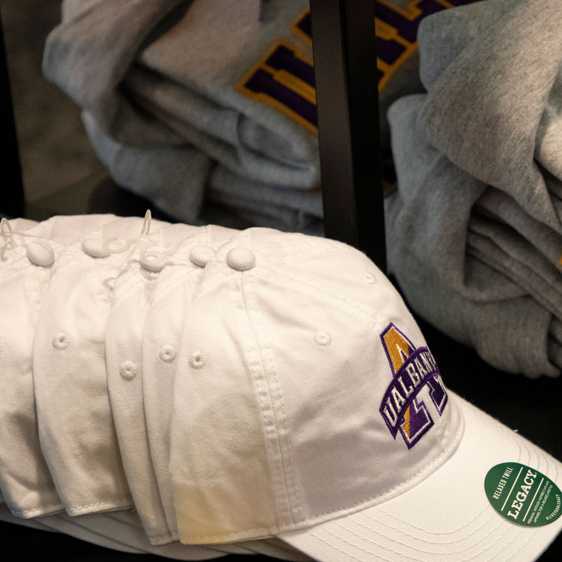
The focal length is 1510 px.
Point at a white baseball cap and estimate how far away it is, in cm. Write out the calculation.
Location: (343, 426)
Edge pixels: (188, 315), (533, 561)
Size in the image = √((533 − 188)² + (561 − 315)²) = 424 px
Real size ≈ 21.6 cm
Depth = focal length × real size ÷ size in the image = 1510 × 21.6 ÷ 424 = 76.9 cm
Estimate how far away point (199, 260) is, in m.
0.773
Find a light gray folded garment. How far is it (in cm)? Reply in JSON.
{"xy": [534, 263], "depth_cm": 91.8}
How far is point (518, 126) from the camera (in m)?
0.851
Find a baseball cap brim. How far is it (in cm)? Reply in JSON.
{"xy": [450, 514], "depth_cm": 79.0}
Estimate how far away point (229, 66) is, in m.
0.980
